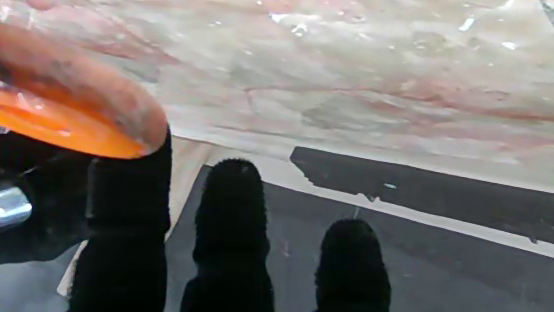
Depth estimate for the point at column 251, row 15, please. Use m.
It's roughly 0.323 meters from the lens.
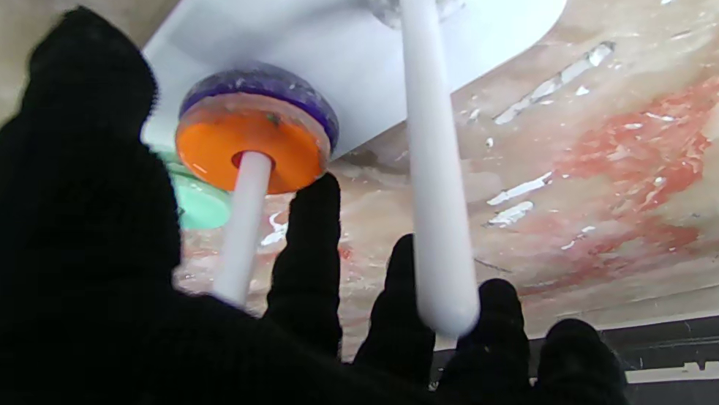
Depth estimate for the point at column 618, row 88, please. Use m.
It's roughly 0.158 meters from the lens.
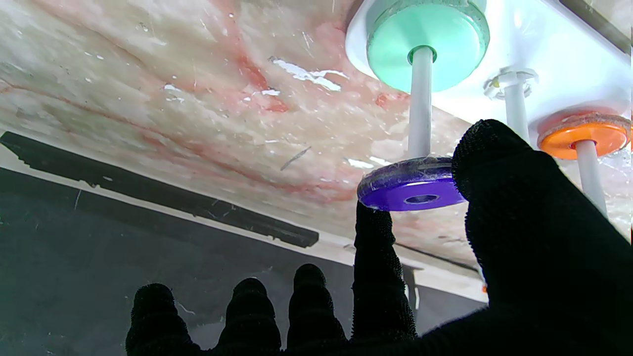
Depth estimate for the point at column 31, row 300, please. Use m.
It's roughly 0.367 meters from the lens.
